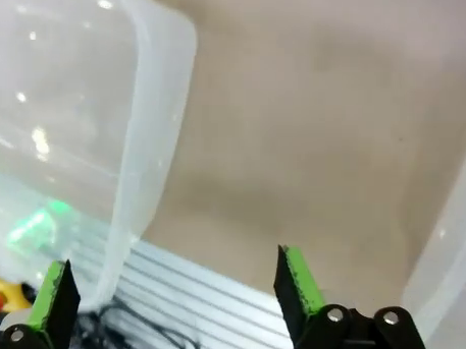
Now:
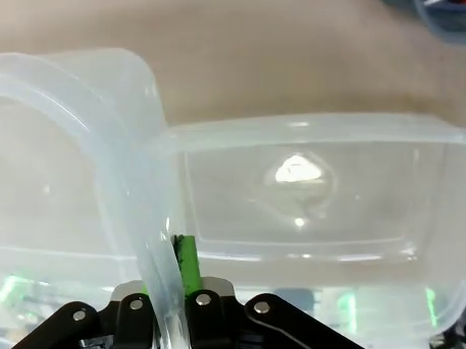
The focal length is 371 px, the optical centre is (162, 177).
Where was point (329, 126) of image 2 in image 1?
out of view
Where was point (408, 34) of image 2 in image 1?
out of view
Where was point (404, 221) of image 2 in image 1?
out of view
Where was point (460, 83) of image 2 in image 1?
out of view
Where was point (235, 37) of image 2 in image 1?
out of view
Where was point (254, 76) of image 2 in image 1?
out of view
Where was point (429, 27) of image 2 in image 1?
out of view
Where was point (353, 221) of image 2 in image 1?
out of view
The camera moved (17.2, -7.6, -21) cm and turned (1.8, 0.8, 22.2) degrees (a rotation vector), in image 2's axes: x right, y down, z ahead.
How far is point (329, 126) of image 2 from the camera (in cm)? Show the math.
Match in image 1: out of view, so can't triangulate
Depth by eye ≈ 31.1 cm
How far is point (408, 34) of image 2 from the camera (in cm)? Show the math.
Match in image 1: out of view, so can't triangulate
Depth by eye ≈ 25.0 cm
